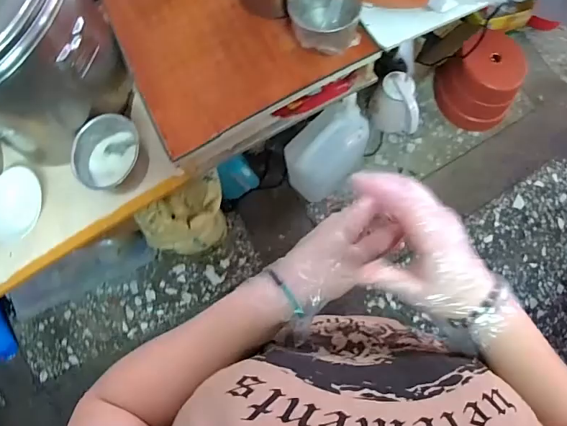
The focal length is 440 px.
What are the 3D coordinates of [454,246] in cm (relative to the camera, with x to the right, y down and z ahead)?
(13.1, 2.7, 32.4)

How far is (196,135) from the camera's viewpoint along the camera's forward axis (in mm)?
818

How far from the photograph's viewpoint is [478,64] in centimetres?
126.9

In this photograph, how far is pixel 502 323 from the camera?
1.070ft

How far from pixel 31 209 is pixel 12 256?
0.131m

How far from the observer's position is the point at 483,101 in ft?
4.325

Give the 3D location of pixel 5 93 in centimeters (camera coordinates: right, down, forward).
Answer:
(-62.9, -25.7, 82.3)

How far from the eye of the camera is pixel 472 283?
0.329 metres

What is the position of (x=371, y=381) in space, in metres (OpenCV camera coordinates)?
(0.059, 0.118, 0.288)

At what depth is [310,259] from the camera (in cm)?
36.4

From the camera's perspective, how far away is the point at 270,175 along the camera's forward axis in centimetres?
152.3

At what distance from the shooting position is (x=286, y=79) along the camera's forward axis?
81.5cm

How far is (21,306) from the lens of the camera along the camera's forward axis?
56.50 inches
